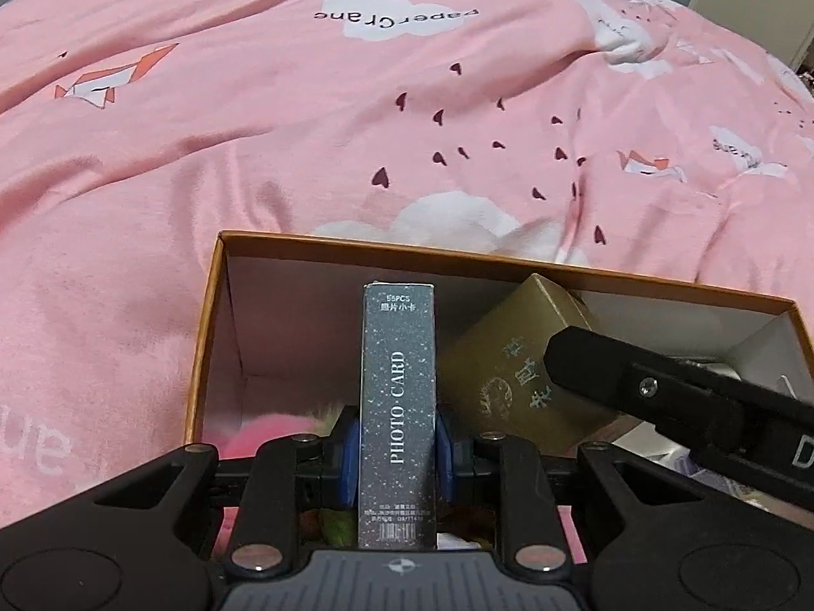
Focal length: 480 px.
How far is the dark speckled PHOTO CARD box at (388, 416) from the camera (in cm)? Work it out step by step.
True size ≈ 2.2 cm
Endpoints: (360, 416), (436, 417)
Apparent size = √((436 - 360)² + (417 - 416)²) = 76 px
Depth = focal length · true size / apparent size = 480 · 2.2 / 76 = 13.9 cm
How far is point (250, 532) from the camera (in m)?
0.067
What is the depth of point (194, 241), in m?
0.224
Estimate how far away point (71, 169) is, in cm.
22.0
